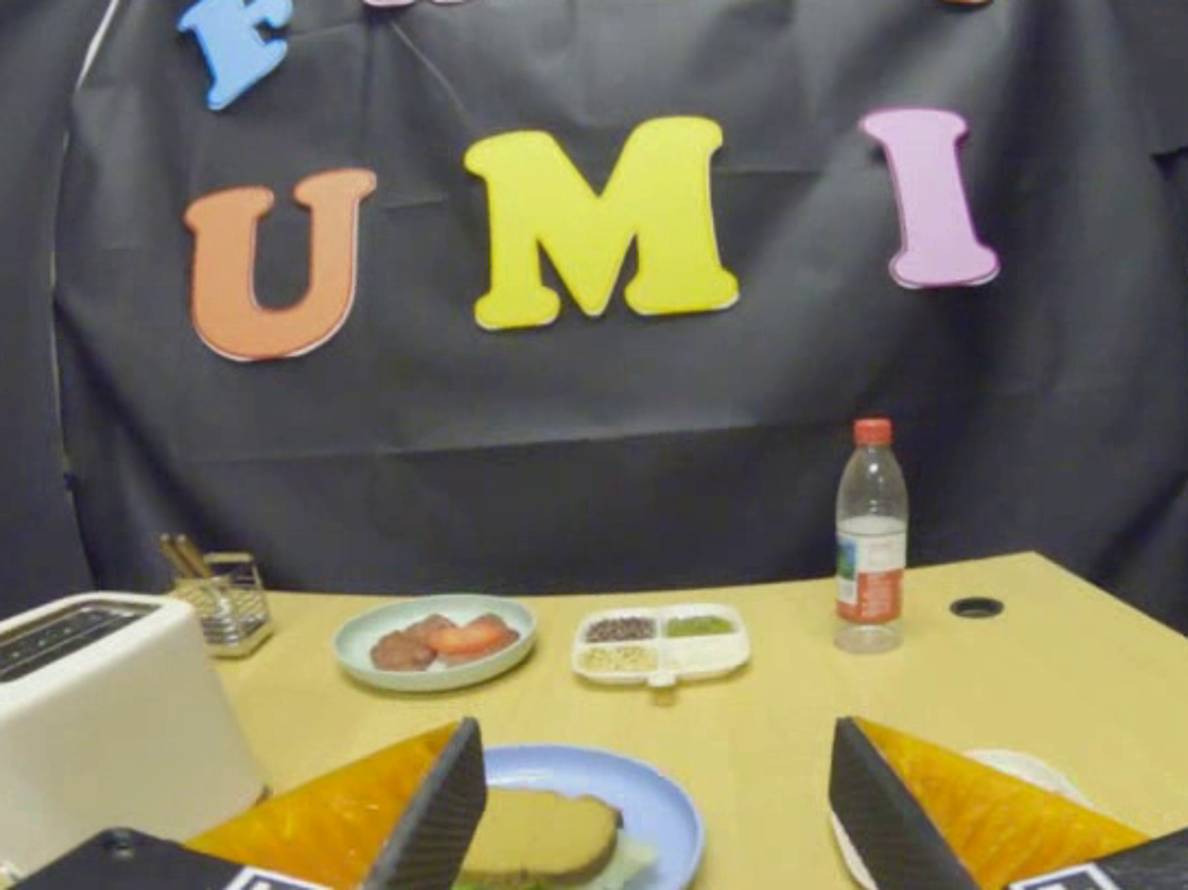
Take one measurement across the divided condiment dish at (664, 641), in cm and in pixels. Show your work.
Physical size: about 16.2 cm
Edge pixels: (571, 653), (750, 638)
Size in pixels = sqrt((750 - 571)^2 + (653 - 638)^2) = 180 px
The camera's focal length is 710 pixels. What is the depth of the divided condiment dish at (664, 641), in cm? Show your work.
Depth = focal length * physical size / size in pixels = 710 * 16.2 / 180 = 63.9 cm
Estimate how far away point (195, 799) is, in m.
0.260
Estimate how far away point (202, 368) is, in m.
0.872
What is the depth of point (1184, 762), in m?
0.309
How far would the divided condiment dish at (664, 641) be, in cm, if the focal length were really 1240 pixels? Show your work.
Depth = focal length * physical size / size in pixels = 1240 * 16.2 / 180 = 111.6 cm
